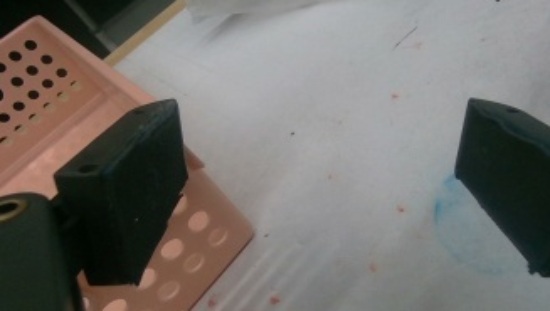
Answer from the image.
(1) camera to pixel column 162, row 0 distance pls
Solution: approx. 1.700 m
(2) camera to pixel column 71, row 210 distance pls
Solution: approx. 0.074 m
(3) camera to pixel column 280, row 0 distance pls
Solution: approx. 0.317 m
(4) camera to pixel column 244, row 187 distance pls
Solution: approx. 0.211 m
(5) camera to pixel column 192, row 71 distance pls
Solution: approx. 0.321 m
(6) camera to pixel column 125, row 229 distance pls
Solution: approx. 0.077 m
